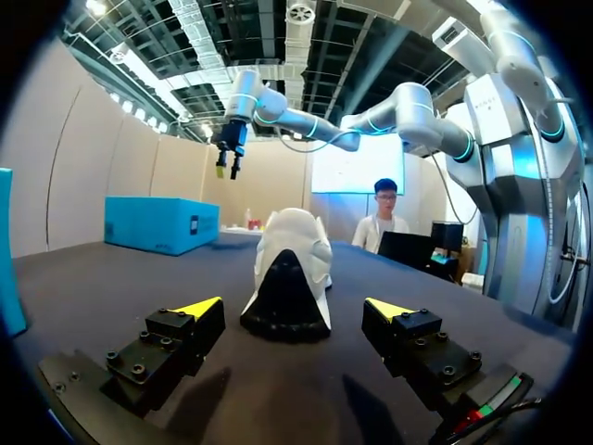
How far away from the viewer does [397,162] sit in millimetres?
1621

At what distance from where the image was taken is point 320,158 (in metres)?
2.169

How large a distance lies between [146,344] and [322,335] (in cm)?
15.8

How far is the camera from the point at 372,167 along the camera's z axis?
1781 millimetres

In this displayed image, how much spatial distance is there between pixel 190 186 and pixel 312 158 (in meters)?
1.739

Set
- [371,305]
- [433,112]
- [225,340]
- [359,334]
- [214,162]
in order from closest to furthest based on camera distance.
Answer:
1. [371,305]
2. [225,340]
3. [359,334]
4. [433,112]
5. [214,162]

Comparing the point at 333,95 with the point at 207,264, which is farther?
the point at 333,95

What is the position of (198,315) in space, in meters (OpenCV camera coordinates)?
(-0.046, 0.043, 0.079)

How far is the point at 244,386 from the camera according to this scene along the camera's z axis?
9.7cm

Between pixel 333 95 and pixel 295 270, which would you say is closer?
pixel 295 270

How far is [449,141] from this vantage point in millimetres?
414

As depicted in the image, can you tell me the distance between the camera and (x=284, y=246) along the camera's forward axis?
16.8cm

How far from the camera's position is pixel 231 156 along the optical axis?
255.8cm

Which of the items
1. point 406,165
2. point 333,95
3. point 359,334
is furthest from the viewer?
point 333,95

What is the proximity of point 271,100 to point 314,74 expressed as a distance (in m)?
4.844

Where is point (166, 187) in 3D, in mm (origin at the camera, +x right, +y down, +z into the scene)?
(-1728, -523, 2188)

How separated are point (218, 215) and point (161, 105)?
20.811ft

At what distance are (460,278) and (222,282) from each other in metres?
2.664

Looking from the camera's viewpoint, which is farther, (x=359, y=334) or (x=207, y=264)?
(x=207, y=264)

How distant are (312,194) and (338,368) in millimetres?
2356

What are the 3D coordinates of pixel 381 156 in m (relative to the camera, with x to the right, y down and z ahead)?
(0.857, -0.700, 1.725)

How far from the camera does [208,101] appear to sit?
467.6 centimetres

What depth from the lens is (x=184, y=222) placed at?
0.448 meters
